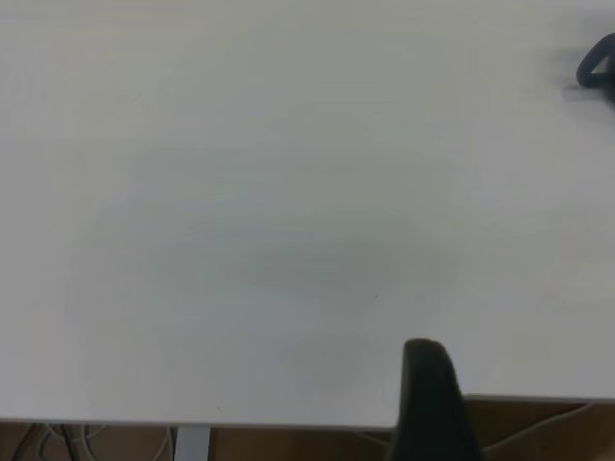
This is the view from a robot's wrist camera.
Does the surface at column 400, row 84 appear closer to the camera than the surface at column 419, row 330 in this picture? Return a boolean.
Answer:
false
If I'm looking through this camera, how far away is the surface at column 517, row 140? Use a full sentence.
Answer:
The surface at column 517, row 140 lies at roughly 55.2 centimetres from the camera.
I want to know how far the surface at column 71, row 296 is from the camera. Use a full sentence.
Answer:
From the viewpoint of this photo, the surface at column 71, row 296 is 49.6 centimetres away.
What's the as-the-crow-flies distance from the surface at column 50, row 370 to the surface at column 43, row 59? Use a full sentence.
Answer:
The Euclidean distance from the surface at column 50, row 370 to the surface at column 43, row 59 measures 29.2 centimetres.
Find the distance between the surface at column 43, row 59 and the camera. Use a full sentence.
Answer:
The distance between the lens and the surface at column 43, row 59 is 59.3 centimetres.
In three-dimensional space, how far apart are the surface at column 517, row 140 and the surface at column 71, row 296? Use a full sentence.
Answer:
The estimated distance from the surface at column 71, row 296 to the surface at column 517, row 140 is 39.2 centimetres.
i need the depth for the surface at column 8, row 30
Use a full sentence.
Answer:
The surface at column 8, row 30 is at a depth of 60.8 centimetres.
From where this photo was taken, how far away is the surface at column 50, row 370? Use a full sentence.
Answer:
The distance from the camera to the surface at column 50, row 370 is 47.2 centimetres.
